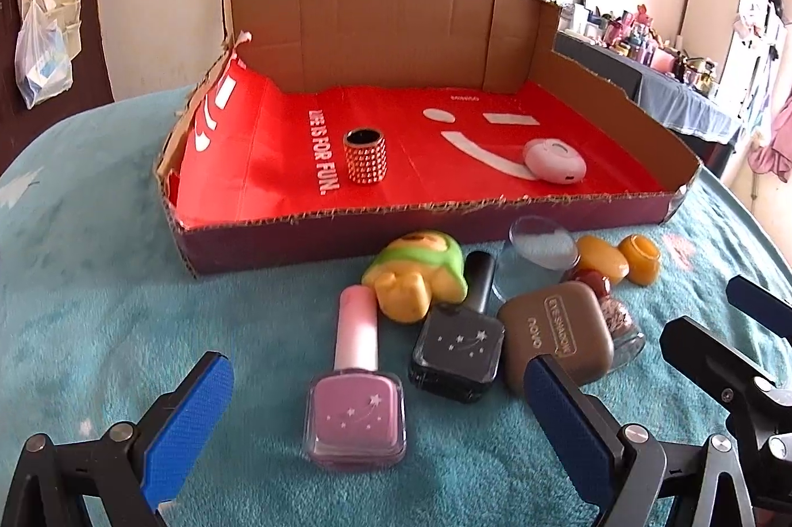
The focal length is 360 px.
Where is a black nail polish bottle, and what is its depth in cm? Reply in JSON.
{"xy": [456, 354], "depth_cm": 13.1}
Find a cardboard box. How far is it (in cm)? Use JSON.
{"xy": [356, 241], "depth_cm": 17.2}
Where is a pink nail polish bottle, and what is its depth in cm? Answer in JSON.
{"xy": [356, 406], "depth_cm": 11.4}
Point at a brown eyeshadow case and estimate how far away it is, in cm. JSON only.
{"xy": [555, 343], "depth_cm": 12.9}
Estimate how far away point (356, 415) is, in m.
0.11
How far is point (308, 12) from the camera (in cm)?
29.2
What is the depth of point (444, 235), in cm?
16.4
